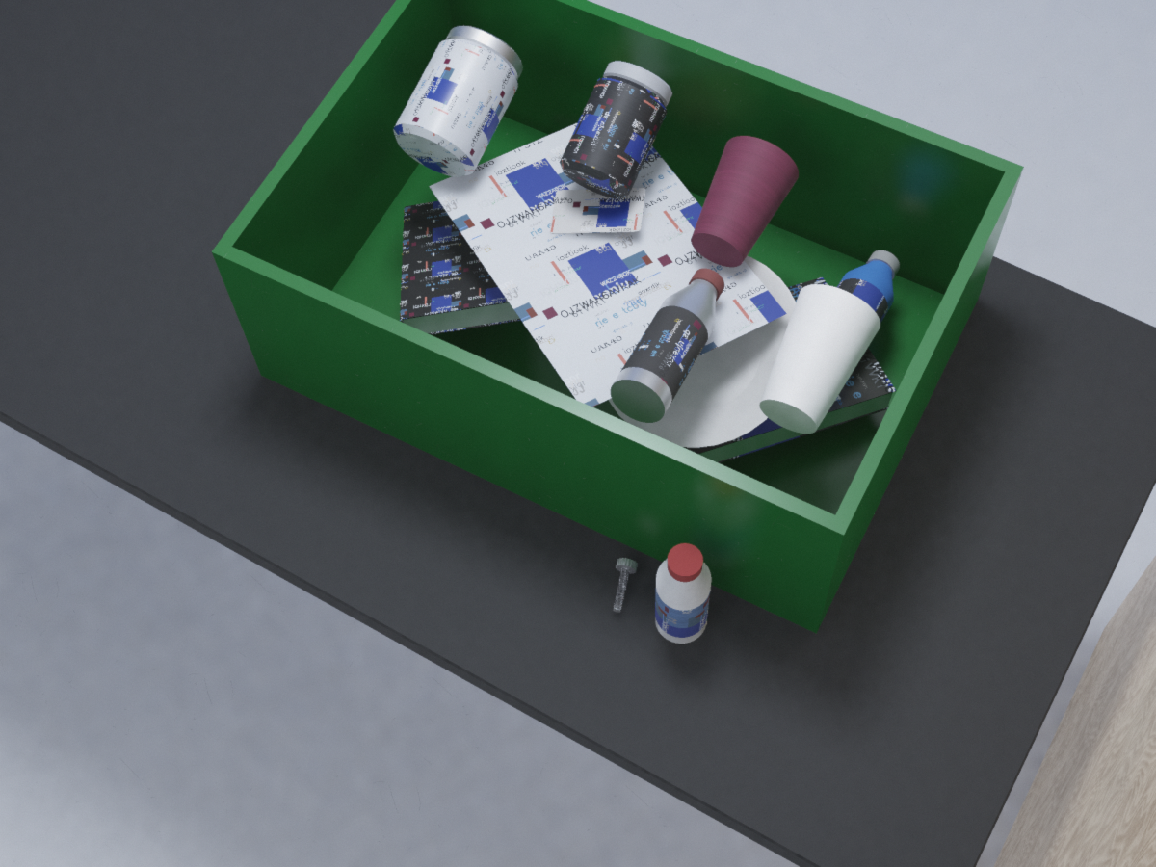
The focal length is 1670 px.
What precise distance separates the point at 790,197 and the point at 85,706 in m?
1.204

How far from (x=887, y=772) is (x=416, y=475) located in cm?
51.7

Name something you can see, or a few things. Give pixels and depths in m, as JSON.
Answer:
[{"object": "card", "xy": [596, 212], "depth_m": 1.556}, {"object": "cup", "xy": [742, 198], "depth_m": 1.492}]

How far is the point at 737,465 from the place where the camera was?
1593 mm

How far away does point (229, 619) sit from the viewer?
228.6cm

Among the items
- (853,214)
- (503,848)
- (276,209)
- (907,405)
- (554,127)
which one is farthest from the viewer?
(503,848)

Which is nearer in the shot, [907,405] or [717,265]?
[907,405]

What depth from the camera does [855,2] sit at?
9.051ft

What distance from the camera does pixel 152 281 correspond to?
1712mm

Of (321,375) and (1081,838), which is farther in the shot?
(321,375)

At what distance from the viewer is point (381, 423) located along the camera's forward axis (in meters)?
1.606

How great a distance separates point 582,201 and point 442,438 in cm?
25.8

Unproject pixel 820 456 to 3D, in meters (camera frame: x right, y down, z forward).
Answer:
(0.232, 0.022, 1.595)

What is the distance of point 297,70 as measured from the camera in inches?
72.21

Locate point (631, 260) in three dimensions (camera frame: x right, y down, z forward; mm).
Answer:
(49, -159, 1535)

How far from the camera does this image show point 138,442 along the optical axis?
5.336 feet

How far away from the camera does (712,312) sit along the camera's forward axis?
57.23 inches

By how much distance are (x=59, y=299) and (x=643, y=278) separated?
61.8 cm
